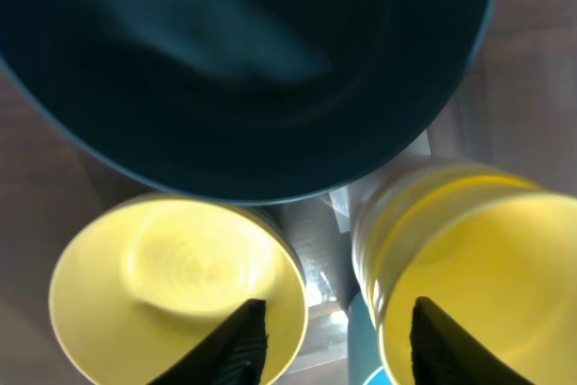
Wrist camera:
[request] With respect to the picture, does the dark blue bowl located at (219, 144) head down or up to reach the yellow plastic cup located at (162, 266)? Return JSON.
[reply] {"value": "down"}
[request] which way do i move the gripper sideways to line up with the yellow plastic cup? Return JSON.
[reply] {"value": "left"}
[request] Seen in this image, does the gripper lie left or right of the dark blue bowl located at (219, 144)? Return JSON.
[reply] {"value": "right"}
[request] Would the fingertips move past the dark blue bowl located at (219, 144) with the gripper advancing 6 inches? Return JSON.
[reply] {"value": true}
